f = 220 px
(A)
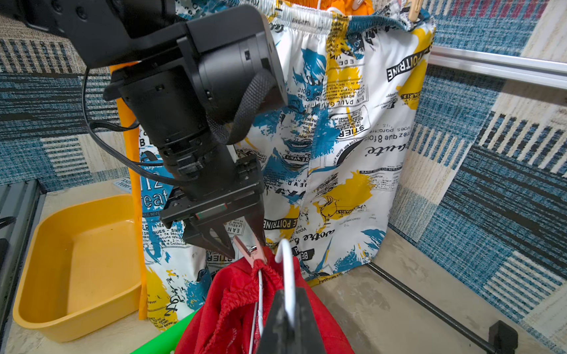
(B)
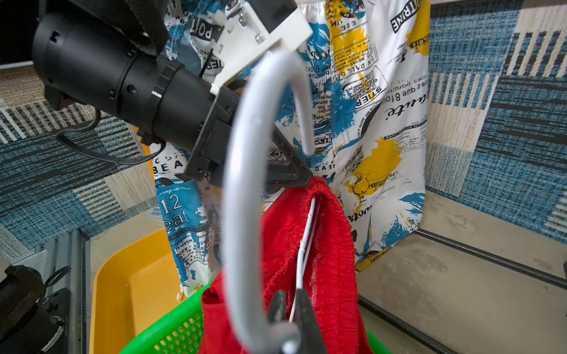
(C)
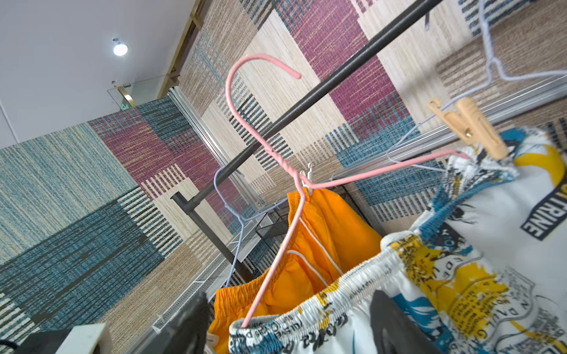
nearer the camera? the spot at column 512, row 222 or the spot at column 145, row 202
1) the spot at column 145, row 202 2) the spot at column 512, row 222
2

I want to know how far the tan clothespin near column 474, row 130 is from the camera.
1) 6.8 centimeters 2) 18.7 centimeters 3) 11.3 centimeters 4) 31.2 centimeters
2

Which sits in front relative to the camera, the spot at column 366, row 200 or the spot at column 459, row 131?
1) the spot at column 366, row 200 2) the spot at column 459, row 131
2

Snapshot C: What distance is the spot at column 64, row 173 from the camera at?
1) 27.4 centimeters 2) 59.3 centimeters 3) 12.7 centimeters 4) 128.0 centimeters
2

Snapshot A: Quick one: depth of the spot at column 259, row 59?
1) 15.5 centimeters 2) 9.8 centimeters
1

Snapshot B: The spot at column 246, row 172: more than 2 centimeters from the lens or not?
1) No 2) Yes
2

